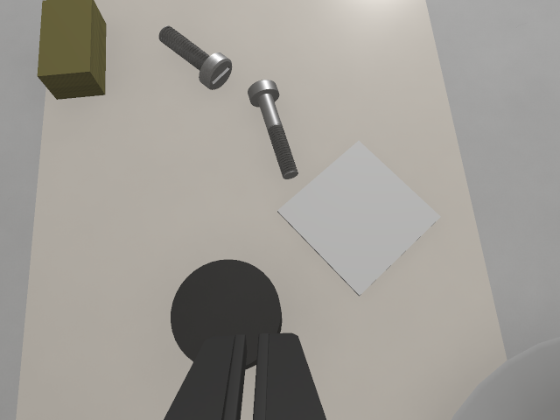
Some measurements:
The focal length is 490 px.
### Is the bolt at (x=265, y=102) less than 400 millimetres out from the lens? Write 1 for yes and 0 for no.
1

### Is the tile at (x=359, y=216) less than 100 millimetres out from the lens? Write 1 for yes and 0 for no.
0

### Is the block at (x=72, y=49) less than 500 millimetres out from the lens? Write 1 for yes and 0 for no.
1

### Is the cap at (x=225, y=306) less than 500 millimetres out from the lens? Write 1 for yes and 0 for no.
1

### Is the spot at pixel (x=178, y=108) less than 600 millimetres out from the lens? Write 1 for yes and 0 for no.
1

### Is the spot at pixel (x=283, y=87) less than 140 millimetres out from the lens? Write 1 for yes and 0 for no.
0

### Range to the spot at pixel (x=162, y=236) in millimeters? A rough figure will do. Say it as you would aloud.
Two hundred eighty-nine millimetres

